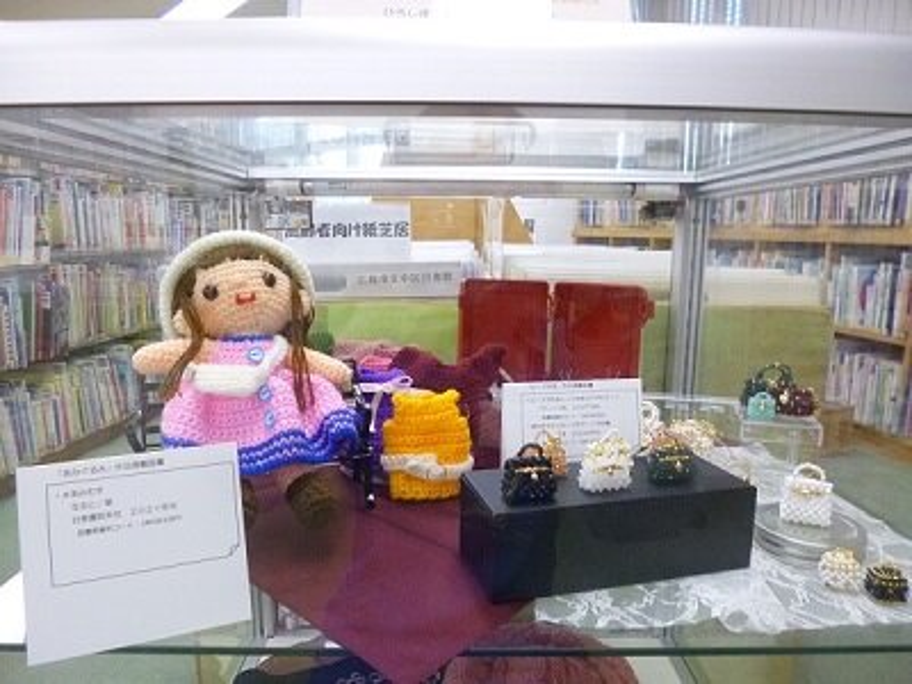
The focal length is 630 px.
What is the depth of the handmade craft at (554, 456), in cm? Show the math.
Opposite edges: (545, 430), (565, 475)
Physical span ≈ 3.9 cm
Span in the image = √((565 - 545)² + (475 - 430)²) = 49 px
Distance = focal length × physical span / span in the image = 630 × 3.9 / 49 = 50.1 cm
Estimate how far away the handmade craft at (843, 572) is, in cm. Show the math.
Opposite edges: (817, 569), (863, 570)
Physical span ≈ 3.4 cm
Span in the image = √((863 - 817)² + (570 - 569)²) = 46 px
Distance = focal length × physical span / span in the image = 630 × 3.4 / 46 = 46.6 cm
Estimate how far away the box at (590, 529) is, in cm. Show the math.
Opposite edges: (460, 538), (754, 521)
Physical span ≈ 23.3 cm
Span in the image = √((754 - 460)² + (538 - 521)²) = 294 px
Distance = focal length × physical span / span in the image = 630 × 23.3 / 294 = 49.9 cm
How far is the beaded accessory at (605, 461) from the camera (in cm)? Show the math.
Opposite edges: (610, 430), (610, 492)
Physical span ≈ 4.7 cm
Span in the image = 492 - 430 = 62 px
Distance = focal length × physical span / span in the image = 630 × 4.7 / 62 = 47.8 cm
